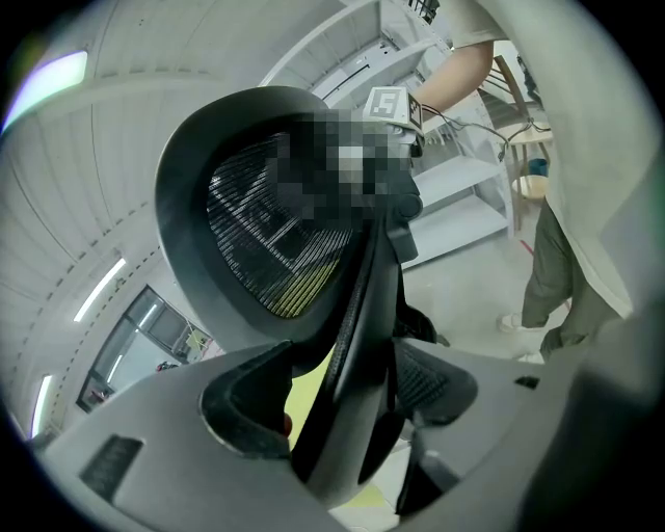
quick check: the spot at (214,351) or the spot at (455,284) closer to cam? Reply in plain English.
Between the spot at (214,351) and the spot at (455,284), the lens is nearest to the spot at (455,284).
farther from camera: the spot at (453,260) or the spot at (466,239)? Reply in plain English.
Comparing the spot at (466,239) and the spot at (453,260), the more distant object is the spot at (453,260).
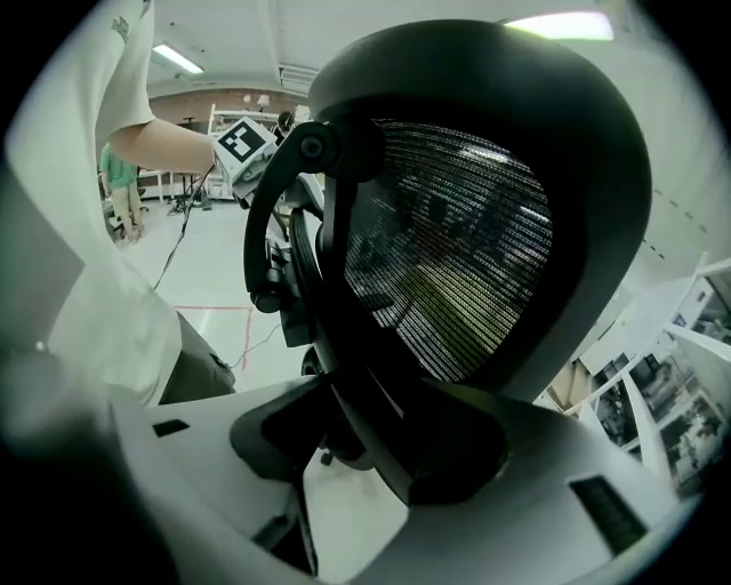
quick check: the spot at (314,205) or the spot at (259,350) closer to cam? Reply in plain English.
Between the spot at (314,205) and the spot at (259,350), the lens is nearest to the spot at (314,205).
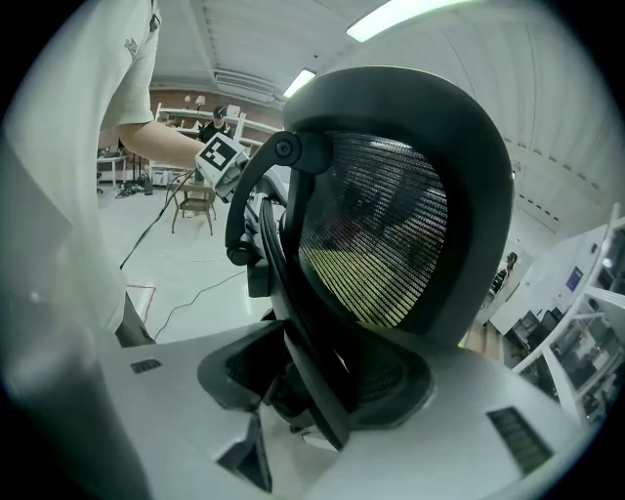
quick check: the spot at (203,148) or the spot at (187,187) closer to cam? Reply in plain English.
Between the spot at (203,148) and the spot at (187,187), the lens is nearest to the spot at (203,148).
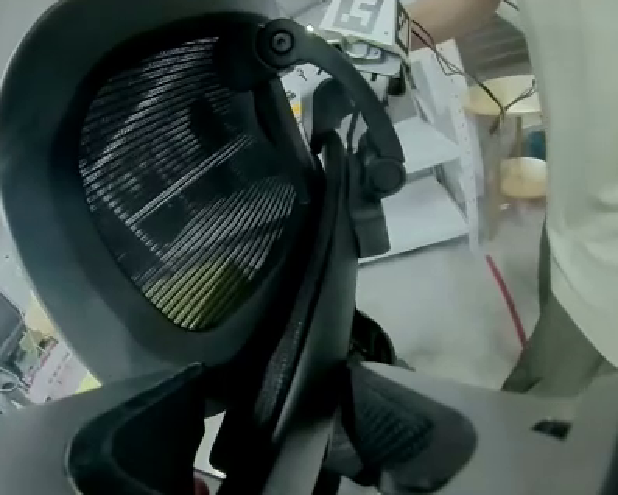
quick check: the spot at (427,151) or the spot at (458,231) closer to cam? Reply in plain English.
Between the spot at (427,151) and the spot at (458,231), the lens is nearest to the spot at (427,151).
